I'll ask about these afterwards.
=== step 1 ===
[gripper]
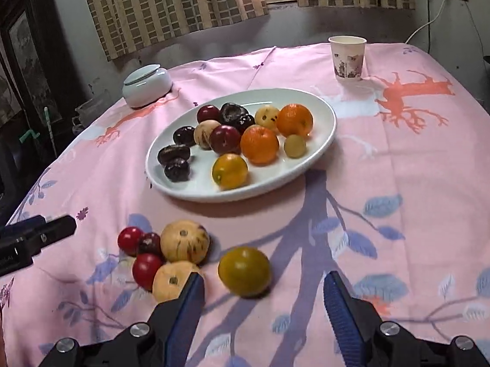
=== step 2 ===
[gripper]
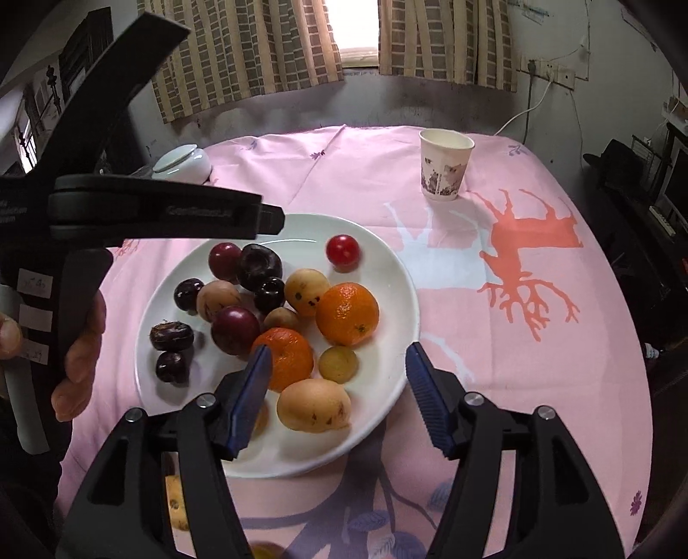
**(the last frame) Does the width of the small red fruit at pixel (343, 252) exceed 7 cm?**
no

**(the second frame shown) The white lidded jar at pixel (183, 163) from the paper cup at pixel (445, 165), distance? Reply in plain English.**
About 47.1 cm, straight-line.

